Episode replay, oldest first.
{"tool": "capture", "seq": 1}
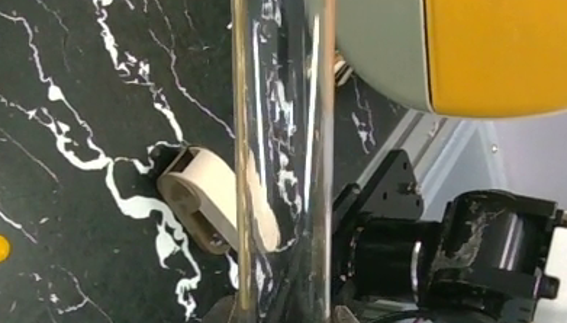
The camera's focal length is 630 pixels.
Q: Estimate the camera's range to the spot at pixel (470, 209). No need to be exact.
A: 40cm
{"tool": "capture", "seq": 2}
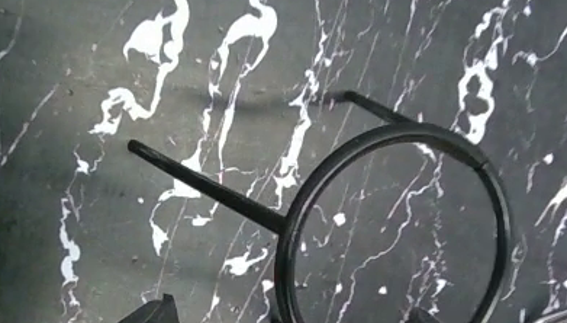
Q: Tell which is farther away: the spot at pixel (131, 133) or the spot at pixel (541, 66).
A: the spot at pixel (541, 66)
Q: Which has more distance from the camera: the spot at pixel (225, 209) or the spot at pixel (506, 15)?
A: the spot at pixel (506, 15)
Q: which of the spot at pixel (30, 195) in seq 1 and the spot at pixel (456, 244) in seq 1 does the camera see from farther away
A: the spot at pixel (456, 244) in seq 1
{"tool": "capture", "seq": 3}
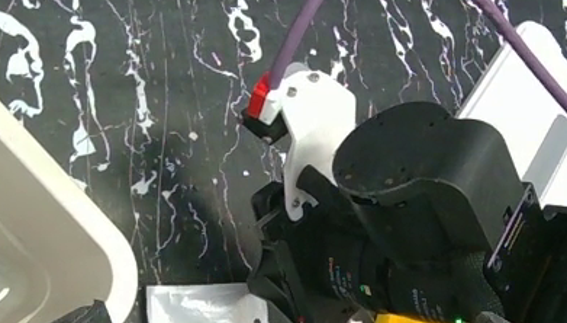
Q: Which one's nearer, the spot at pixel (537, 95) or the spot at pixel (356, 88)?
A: the spot at pixel (356, 88)
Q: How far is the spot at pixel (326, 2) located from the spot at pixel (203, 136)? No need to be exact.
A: 17cm
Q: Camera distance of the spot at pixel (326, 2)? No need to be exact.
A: 56cm
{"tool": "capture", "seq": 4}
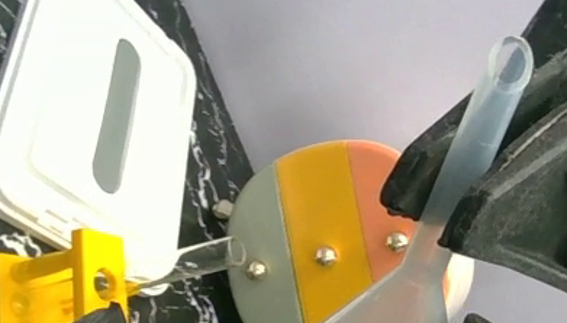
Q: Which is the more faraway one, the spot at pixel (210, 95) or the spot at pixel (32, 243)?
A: the spot at pixel (210, 95)
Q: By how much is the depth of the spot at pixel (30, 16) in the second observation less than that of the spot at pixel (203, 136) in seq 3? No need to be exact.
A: 22cm
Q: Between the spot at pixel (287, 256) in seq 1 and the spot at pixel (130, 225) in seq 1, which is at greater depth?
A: the spot at pixel (130, 225) in seq 1
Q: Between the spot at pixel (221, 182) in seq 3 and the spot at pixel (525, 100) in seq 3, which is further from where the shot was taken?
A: the spot at pixel (525, 100) in seq 3
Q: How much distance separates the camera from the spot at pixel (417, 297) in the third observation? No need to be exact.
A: 31cm
